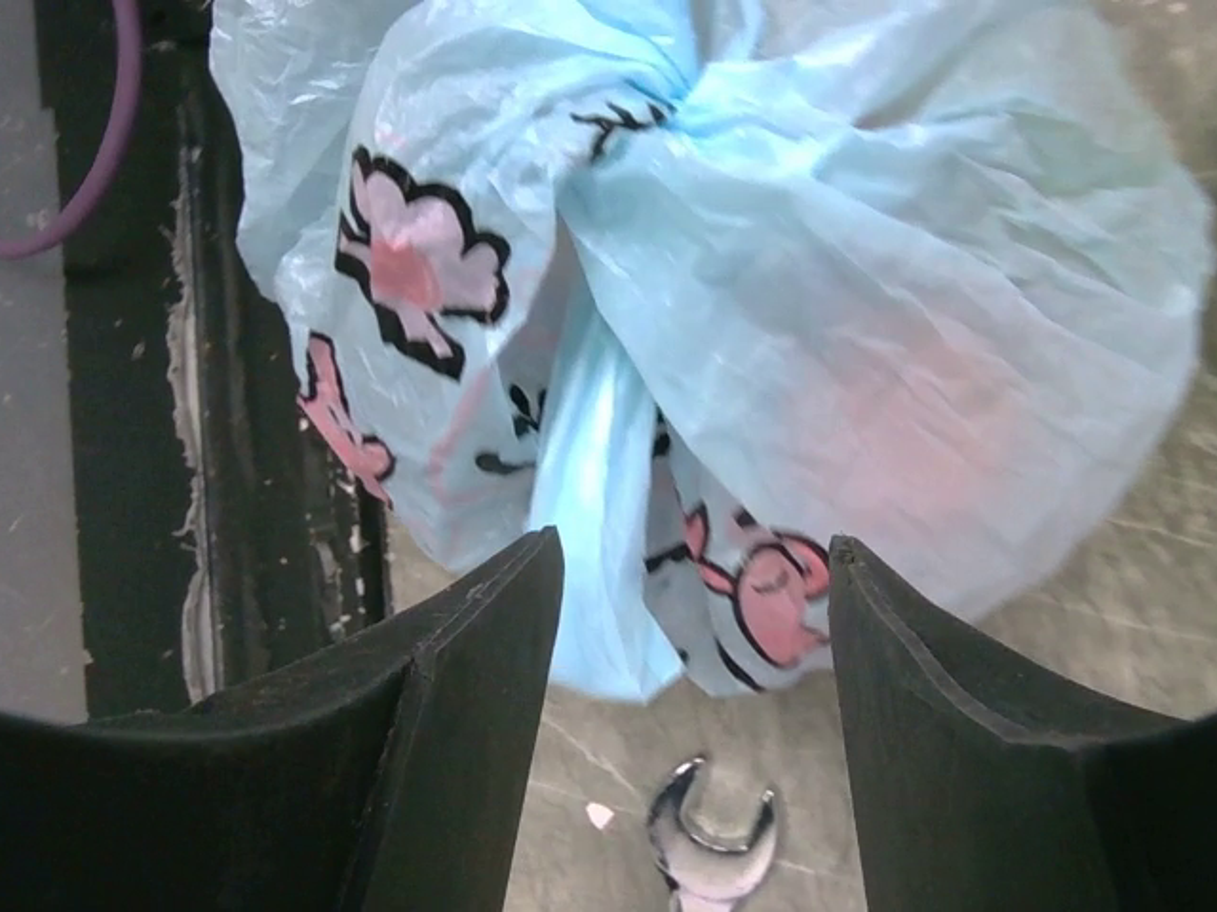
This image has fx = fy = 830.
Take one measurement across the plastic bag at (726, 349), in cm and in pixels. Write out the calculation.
Physical size ≈ 20.8 cm
Edges: (297, 349), (1195, 349)
Size in the image = 1195 - 297 = 898 px
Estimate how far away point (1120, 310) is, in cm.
18.1
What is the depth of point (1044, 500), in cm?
18.8
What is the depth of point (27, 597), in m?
0.33
